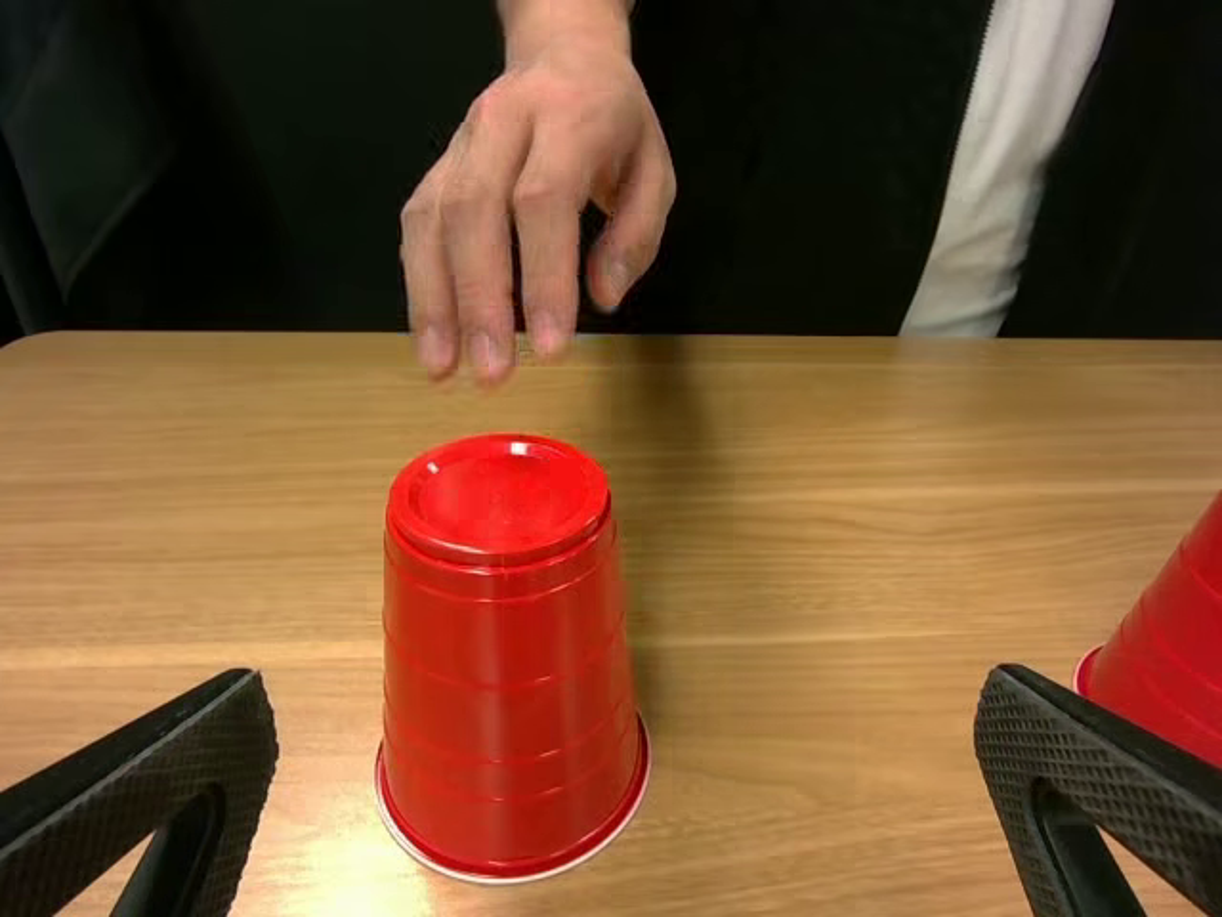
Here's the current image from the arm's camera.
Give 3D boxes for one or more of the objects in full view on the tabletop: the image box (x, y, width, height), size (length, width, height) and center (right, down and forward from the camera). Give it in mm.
1. red plastic cup: [376, 434, 273, 449]; [67, 67, 116]; [-28, 65, 220] mm

